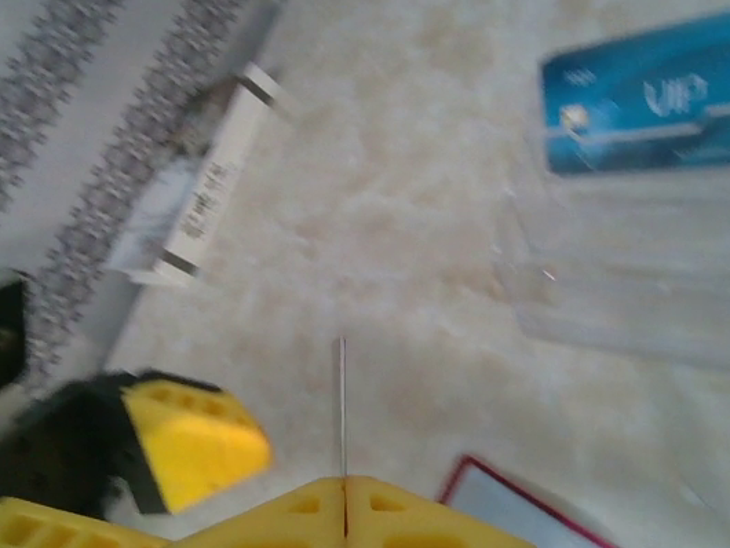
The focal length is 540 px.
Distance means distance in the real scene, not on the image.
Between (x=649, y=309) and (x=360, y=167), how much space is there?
0.887 ft

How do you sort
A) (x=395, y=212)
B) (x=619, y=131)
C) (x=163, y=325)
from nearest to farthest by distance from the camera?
(x=619, y=131) < (x=395, y=212) < (x=163, y=325)

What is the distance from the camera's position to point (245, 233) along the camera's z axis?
547mm

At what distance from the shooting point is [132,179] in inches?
28.11

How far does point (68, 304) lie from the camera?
667 mm

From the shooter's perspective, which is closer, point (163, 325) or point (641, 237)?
point (641, 237)

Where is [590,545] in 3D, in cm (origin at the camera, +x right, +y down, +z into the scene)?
(9.2, 11.2, 22.0)

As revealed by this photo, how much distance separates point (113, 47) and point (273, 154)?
294mm

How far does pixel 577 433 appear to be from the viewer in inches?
9.67

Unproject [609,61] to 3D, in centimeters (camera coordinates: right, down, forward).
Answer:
(10.6, -9.3, 24.4)

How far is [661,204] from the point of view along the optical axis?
268mm

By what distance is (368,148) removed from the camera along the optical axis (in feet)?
1.525

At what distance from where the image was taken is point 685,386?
0.226m

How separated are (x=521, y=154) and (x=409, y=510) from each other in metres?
0.304

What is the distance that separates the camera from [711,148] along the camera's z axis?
223 millimetres

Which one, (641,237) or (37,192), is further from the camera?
(37,192)

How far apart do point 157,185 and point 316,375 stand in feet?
1.365

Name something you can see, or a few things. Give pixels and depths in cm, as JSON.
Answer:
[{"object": "dark card", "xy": [340, 404], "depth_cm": 34.5}]
